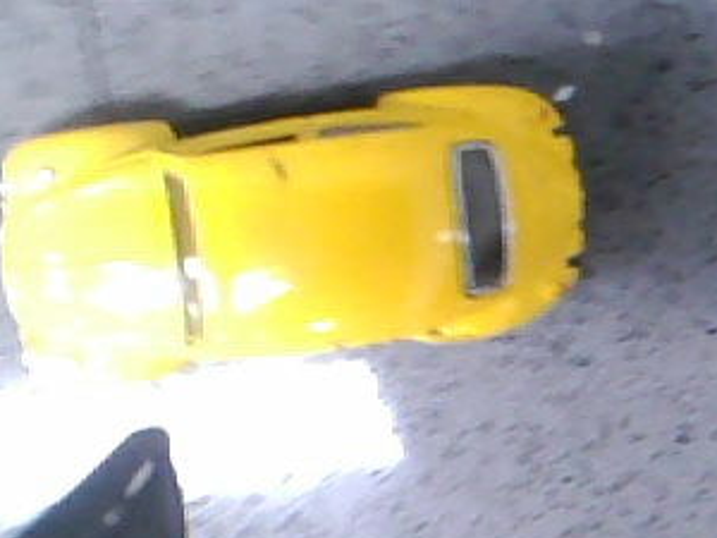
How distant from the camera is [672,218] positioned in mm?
226

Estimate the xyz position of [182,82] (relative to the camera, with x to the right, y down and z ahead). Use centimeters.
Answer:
(-3.4, -3.6, 22.7)

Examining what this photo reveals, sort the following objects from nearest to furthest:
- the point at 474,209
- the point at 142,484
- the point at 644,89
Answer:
the point at 142,484
the point at 474,209
the point at 644,89

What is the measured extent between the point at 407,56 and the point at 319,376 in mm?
65

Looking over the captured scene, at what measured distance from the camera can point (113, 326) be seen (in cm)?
20.2

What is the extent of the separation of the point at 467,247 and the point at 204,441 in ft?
0.245

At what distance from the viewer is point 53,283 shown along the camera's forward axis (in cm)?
20.4

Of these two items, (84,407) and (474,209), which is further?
(84,407)

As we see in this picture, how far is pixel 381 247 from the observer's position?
190mm

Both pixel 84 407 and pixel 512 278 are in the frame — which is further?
pixel 84 407

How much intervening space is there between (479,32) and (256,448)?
0.092m

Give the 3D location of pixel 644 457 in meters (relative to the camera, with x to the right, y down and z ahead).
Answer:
(0.057, 0.037, 0.233)

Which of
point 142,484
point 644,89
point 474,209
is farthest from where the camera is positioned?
point 644,89

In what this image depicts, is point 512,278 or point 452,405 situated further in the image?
point 452,405

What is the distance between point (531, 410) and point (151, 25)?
105mm

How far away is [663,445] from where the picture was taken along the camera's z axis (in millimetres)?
232

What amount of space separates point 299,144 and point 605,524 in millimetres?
101

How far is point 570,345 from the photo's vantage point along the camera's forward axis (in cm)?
23.1

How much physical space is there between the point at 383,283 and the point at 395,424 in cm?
5.2

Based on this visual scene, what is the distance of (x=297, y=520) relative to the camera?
23.8 cm

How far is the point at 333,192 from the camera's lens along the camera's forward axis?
0.189 metres

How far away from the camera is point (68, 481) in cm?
23.8

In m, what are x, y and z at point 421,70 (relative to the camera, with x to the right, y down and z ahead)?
(0.012, -0.038, 0.225)
